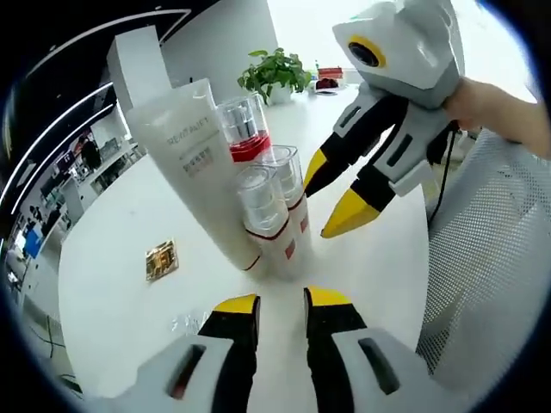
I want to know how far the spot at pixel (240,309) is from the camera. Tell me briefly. Depth: 8.1 cm.
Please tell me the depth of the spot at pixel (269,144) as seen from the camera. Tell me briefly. 14.7 cm from the camera.
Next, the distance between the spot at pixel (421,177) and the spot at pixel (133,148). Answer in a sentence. My estimate is 256.6 cm.
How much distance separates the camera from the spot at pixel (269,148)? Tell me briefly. Looks like 14.1 cm.
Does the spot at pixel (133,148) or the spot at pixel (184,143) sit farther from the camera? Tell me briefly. Probably the spot at pixel (133,148).
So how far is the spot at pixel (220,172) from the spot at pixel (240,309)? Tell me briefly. About 8.5 cm apart.
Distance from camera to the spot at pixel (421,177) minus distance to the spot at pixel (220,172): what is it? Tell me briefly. Approximately -3.1 cm.
